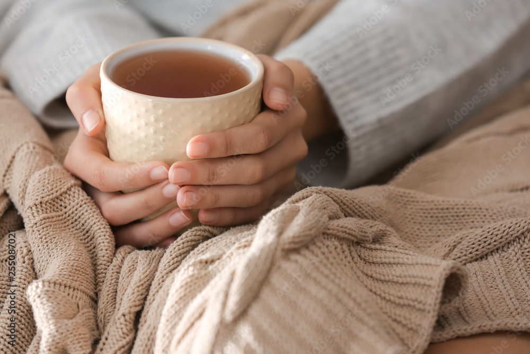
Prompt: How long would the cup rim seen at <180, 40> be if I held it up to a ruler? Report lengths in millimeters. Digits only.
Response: 90

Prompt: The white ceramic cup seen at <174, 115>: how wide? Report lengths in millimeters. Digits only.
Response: 89

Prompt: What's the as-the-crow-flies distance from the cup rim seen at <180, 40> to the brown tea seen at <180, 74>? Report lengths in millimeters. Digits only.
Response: 20

